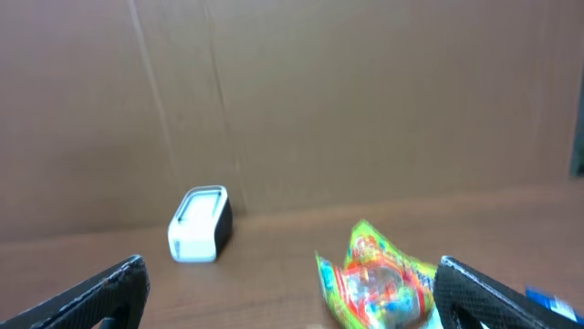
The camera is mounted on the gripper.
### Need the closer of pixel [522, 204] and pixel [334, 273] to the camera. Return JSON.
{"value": "pixel [334, 273]"}

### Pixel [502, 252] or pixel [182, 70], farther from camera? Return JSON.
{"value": "pixel [182, 70]"}

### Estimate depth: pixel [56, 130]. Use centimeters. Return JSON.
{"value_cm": 66.5}

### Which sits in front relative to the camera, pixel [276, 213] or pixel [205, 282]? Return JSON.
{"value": "pixel [205, 282]"}

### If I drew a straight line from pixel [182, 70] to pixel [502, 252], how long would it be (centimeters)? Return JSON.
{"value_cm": 62.9}

